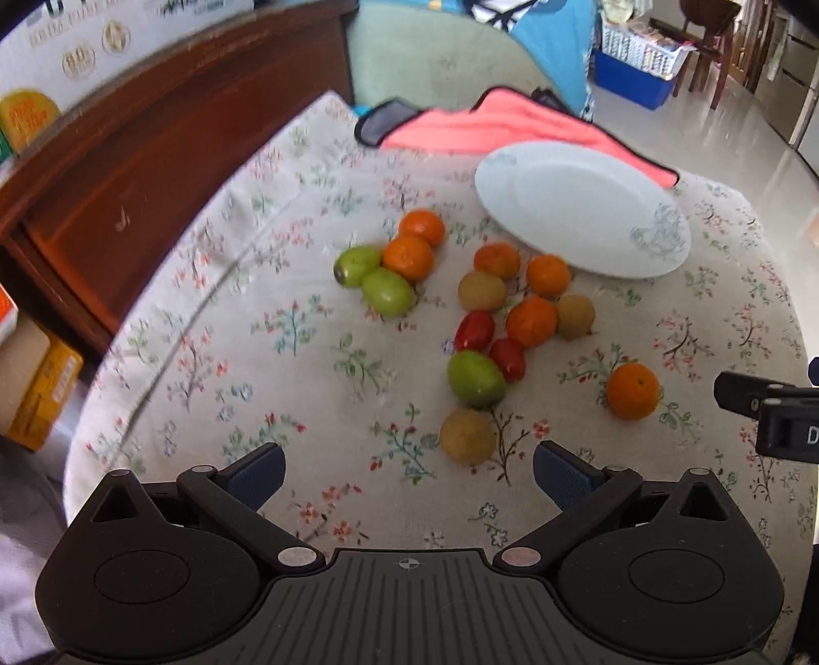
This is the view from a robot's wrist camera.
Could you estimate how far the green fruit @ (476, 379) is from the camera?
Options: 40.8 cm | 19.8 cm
19.8 cm
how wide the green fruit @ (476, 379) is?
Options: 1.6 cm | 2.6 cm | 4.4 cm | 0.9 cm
2.6 cm
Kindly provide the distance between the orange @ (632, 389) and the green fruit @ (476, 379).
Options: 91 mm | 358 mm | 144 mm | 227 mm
91 mm
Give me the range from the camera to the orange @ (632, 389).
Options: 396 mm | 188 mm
188 mm
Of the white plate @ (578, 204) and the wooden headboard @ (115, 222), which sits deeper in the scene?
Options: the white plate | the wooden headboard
the white plate
